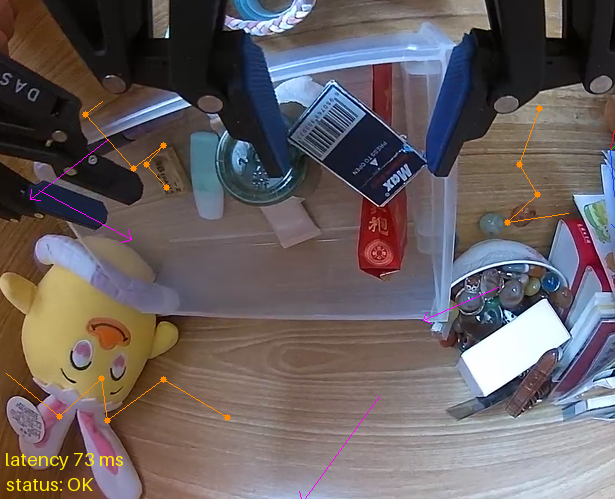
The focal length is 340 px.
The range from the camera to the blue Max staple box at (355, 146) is 0.114 m.
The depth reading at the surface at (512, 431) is 0.198 m.
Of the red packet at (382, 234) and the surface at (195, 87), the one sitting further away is the red packet at (382, 234).
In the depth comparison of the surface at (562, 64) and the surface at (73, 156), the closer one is the surface at (562, 64).
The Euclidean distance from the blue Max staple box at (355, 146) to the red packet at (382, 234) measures 0.078 m.
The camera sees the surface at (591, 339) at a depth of 0.140 m.
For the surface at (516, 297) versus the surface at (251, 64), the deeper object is the surface at (516, 297).
